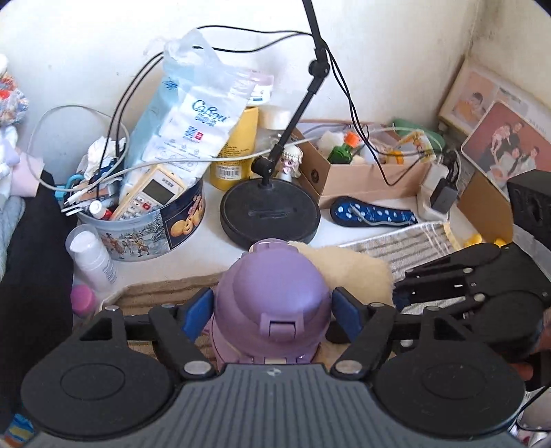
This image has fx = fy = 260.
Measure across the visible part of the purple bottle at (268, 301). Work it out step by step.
Physical size ≈ 6.2 cm
Edge pixels: (214, 305), (330, 298)
Size in pixels = √((330 − 214)² + (305 − 298)²) = 116 px
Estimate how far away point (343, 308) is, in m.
0.119
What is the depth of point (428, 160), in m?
0.482
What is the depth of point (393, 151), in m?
0.511
